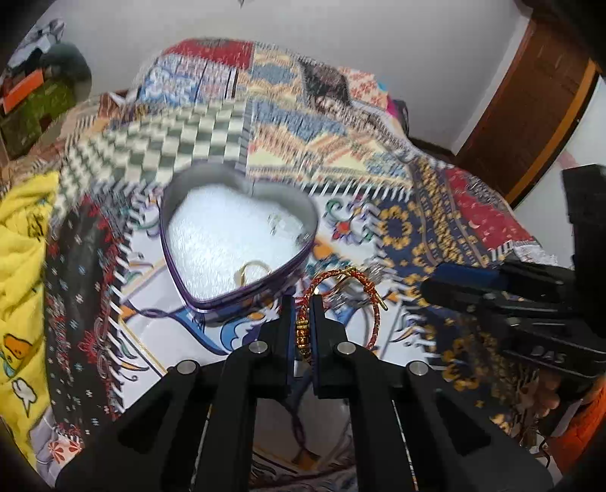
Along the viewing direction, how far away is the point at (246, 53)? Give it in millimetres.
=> The range from the camera to the point at (246, 53) is 466 mm.
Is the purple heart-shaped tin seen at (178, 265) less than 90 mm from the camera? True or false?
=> false
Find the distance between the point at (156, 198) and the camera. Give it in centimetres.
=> The estimated depth of the point at (156, 198) from the camera is 15.0 cm.
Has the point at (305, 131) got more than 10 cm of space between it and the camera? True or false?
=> true
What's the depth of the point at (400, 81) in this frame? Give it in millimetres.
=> From where the picture was taken, the point at (400, 81) is about 1215 mm away.
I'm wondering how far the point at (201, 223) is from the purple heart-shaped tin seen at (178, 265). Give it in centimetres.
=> The 3D distance between the purple heart-shaped tin seen at (178, 265) and the point at (201, 223) comes to 3.1 cm.
